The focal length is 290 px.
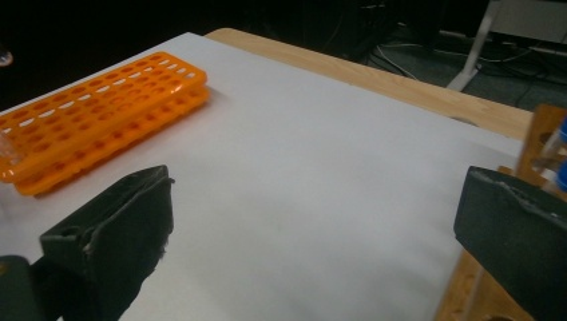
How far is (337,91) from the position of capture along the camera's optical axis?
1.354ft

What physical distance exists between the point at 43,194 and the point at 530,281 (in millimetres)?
402

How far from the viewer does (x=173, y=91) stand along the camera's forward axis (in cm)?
35.9

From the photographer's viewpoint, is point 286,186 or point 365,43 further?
point 365,43

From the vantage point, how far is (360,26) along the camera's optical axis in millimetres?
1611

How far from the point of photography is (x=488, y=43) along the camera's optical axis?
5.740ft

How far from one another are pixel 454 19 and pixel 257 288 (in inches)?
85.26

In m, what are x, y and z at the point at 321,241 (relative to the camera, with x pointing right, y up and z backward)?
(0.033, -0.070, -0.249)

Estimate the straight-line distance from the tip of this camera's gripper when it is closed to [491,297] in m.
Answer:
0.10

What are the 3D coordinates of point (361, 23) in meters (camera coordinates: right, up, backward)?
(0.439, 0.761, -1.612)

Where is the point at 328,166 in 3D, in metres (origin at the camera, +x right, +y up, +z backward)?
(0.048, -0.007, -0.311)

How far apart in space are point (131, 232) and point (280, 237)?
200 millimetres

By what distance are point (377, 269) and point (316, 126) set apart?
7.40 inches

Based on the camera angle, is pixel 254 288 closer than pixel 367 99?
Yes

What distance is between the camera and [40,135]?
31.3 cm

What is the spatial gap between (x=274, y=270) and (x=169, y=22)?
1283 millimetres

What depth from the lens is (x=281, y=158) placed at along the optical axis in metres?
0.33

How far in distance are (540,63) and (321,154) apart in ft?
6.31

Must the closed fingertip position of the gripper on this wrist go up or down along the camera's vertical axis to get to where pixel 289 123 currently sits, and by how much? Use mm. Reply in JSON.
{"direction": "up", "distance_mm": 53}

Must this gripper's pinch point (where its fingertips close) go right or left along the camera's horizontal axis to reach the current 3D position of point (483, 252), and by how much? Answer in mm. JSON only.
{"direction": "right", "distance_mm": 43}

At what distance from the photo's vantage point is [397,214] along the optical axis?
0.26 metres

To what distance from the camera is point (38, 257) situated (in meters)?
0.26

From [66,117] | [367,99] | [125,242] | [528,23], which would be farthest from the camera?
[528,23]

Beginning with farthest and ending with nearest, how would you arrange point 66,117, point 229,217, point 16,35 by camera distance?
point 16,35
point 66,117
point 229,217

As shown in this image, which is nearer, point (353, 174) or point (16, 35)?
point (353, 174)

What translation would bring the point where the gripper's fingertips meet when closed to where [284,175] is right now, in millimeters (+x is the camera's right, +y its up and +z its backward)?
(-8, -10, -195)

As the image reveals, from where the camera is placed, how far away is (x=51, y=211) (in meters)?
0.30
